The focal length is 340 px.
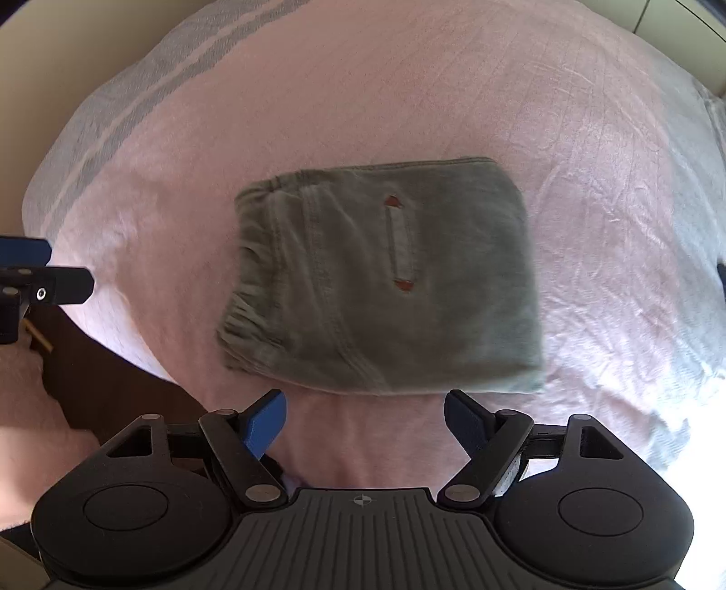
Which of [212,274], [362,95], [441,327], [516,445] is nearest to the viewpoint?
[516,445]

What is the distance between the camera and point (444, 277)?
0.920 ft

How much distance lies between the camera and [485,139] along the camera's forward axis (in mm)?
408

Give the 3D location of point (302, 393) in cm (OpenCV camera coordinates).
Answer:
(-5.7, 7.2, 30.2)

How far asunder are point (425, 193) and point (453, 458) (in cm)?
25.1

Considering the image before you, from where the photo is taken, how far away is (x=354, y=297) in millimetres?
267

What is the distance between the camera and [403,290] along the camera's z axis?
274 mm

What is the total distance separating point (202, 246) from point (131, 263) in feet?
0.362

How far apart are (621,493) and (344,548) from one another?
56mm

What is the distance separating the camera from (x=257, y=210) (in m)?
0.277

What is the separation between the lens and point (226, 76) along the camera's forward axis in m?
0.465

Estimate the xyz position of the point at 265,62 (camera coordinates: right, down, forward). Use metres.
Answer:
(-0.182, -0.459, 0.471)

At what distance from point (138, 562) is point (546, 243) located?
0.410m

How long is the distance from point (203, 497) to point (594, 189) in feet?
1.777

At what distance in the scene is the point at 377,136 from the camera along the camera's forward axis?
0.405 meters

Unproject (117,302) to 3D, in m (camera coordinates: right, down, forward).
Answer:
(-0.304, -0.015, 0.335)

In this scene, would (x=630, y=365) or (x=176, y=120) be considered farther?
(x=176, y=120)

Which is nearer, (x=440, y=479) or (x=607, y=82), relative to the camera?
(x=440, y=479)

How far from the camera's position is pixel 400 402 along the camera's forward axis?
296mm

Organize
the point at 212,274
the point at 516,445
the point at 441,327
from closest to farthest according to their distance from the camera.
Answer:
the point at 516,445
the point at 441,327
the point at 212,274

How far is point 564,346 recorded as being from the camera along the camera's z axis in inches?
12.03

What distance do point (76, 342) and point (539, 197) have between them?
146.7 centimetres
